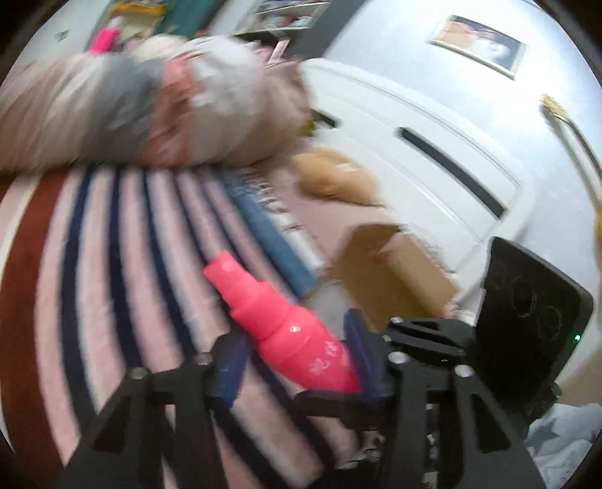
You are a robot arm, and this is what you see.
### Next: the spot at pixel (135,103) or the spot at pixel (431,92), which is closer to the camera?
spot at pixel (135,103)

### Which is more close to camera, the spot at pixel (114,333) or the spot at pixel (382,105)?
spot at pixel (114,333)

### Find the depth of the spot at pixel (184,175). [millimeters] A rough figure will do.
487

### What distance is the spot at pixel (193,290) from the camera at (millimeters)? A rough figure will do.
282

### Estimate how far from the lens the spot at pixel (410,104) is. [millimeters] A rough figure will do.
739

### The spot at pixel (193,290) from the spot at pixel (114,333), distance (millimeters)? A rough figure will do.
125

